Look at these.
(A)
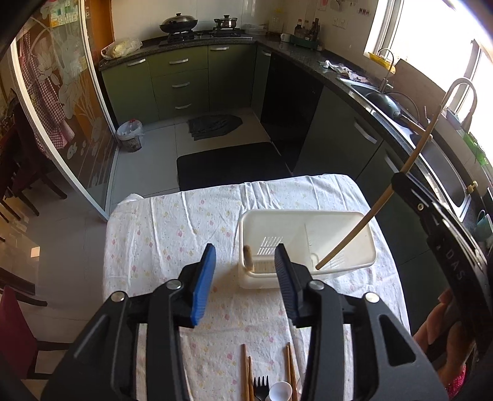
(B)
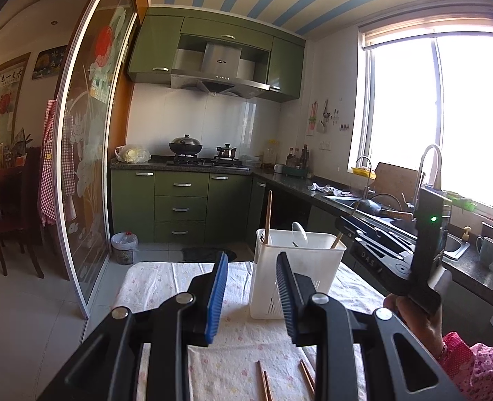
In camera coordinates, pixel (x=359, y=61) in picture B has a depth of 135.6 cm.
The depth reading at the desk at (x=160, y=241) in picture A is 31.8 cm.
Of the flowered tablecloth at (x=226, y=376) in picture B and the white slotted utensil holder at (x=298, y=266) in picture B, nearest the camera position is the flowered tablecloth.
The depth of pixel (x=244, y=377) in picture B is 22.0 cm.
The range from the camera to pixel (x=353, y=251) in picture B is 20.5 cm.
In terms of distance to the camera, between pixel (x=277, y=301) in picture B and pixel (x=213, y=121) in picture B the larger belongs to pixel (x=213, y=121) in picture B.
